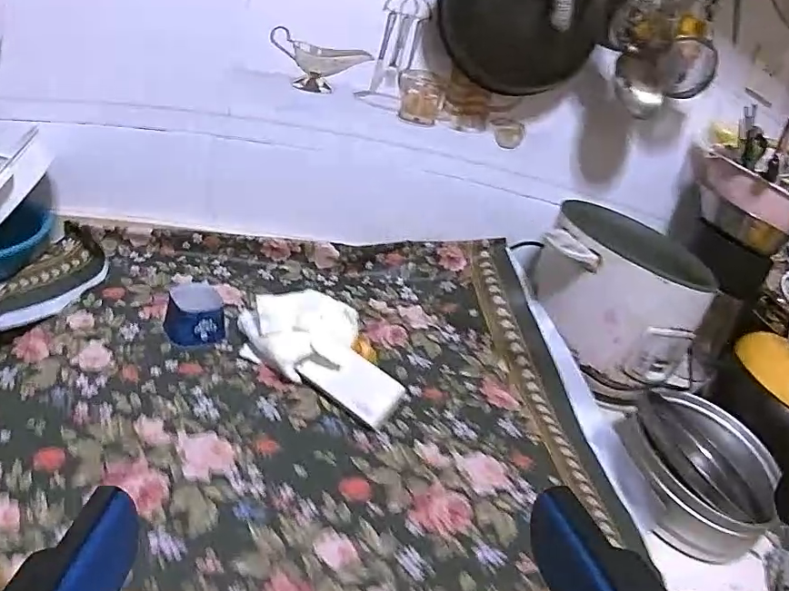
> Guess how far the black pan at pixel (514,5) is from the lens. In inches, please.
Looks like 21.1 inches.
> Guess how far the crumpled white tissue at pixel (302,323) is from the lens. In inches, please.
Looks like 22.1 inches.
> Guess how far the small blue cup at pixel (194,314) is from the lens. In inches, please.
Looks like 22.2 inches.
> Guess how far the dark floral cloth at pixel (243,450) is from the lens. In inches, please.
Looks like 18.6 inches.
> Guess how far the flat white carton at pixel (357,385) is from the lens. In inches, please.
Looks like 21.1 inches.
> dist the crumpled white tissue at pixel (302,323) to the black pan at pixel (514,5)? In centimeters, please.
They're about 44.4 centimeters apart.
